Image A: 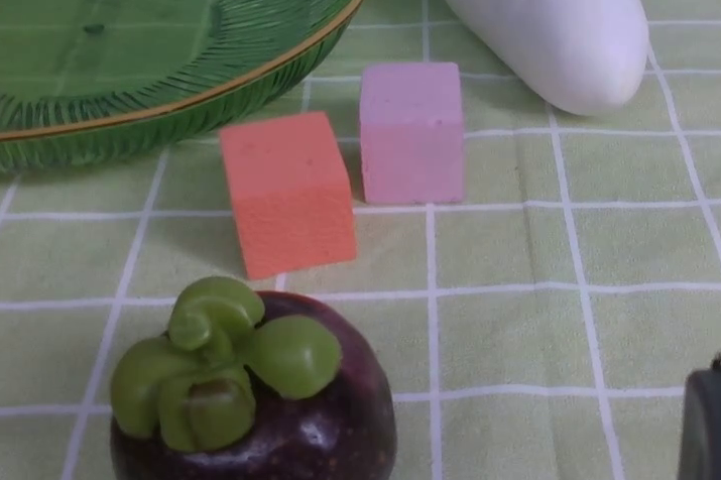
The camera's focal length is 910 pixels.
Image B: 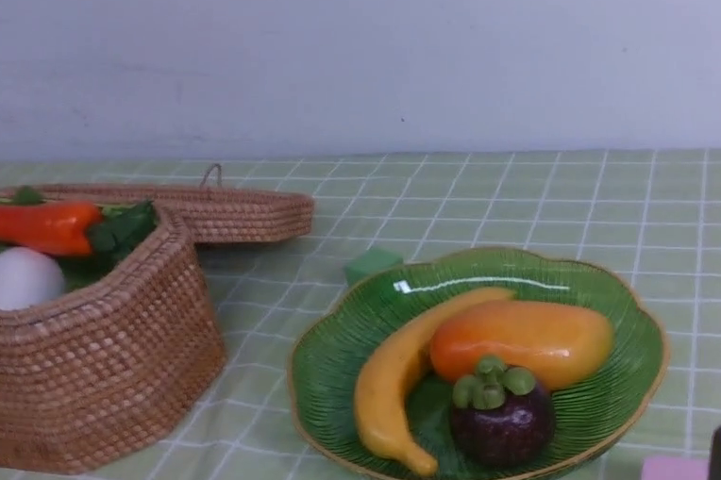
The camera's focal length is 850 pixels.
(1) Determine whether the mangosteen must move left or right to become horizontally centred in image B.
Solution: Left
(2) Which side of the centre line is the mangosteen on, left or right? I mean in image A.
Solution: Left
